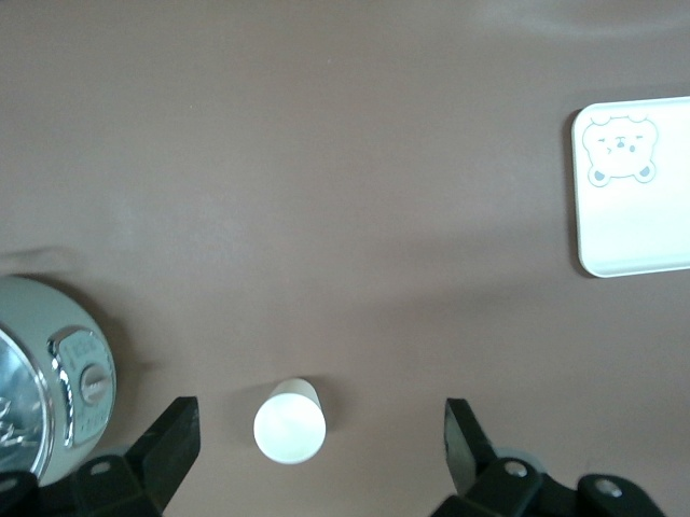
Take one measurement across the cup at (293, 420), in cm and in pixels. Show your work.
Real size ≈ 7.4 cm
Edge pixels: (254, 433), (322, 412)
Size in pixels = √((322 − 254)² + (433 − 412)²) = 71 px
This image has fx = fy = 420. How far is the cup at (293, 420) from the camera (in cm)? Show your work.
Depth = focal length × real size ÷ size in pixels = 420 × 7.4 ÷ 71 = 43.8 cm
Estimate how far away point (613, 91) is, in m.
0.534
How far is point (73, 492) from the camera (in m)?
0.098
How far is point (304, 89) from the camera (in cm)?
50.8
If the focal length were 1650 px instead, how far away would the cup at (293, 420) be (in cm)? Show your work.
Depth = focal length × real size ÷ size in pixels = 1650 × 7.4 ÷ 71 = 172.0 cm
